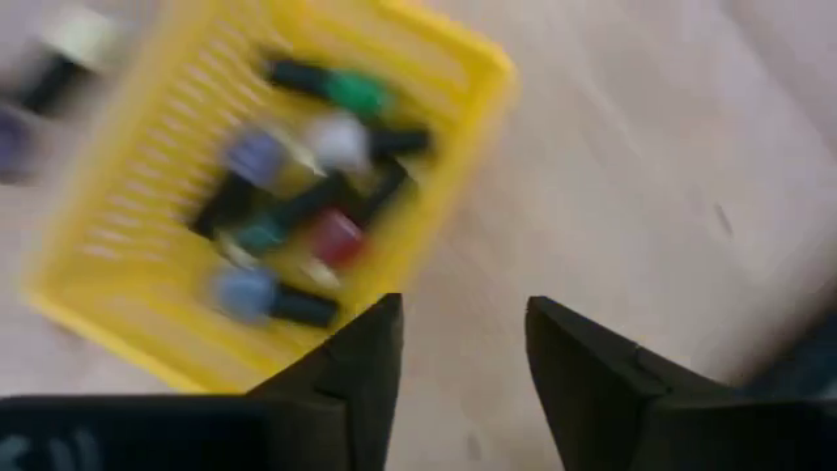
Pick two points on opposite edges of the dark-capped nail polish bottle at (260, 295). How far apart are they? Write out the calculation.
Real span ≈ 5.3 cm
Edges: (214, 294), (333, 299)
Apparent span = sqrt((333 - 214)^2 + (299 - 294)^2) = 119 px
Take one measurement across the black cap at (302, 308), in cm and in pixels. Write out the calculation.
Real span ≈ 2.7 cm
Edges: (275, 299), (333, 318)
Apparent span = sqrt((333 - 275)^2 + (318 - 299)^2) = 61 px
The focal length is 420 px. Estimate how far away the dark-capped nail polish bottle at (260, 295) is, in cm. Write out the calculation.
Distance = focal length * real span / apparent span = 420 * 5.3 / 119 = 18.7 cm
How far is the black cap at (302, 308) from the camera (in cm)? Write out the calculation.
Distance = focal length * real span / apparent span = 420 * 2.7 / 61 = 18.6 cm
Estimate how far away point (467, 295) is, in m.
0.199
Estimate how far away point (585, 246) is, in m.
0.200
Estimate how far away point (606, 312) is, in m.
0.198
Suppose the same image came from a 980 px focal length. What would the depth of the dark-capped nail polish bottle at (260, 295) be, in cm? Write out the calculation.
Distance = focal length * real span / apparent span = 980 * 5.3 / 119 = 43.6 cm
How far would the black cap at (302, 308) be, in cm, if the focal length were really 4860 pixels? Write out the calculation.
Distance = focal length * real span / apparent span = 4860 * 2.7 / 61 = 215.1 cm
